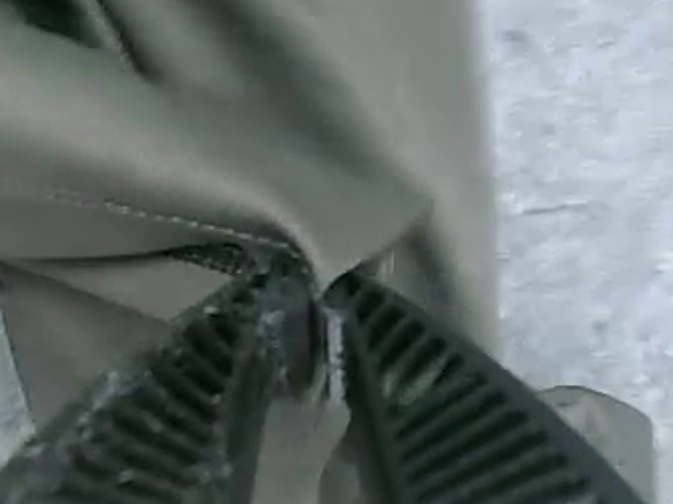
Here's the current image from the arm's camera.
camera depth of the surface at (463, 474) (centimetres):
9.4
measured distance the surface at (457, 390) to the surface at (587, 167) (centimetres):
17.6
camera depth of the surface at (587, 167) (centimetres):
26.6
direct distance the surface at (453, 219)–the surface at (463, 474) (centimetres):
13.4
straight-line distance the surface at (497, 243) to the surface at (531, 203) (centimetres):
1.6
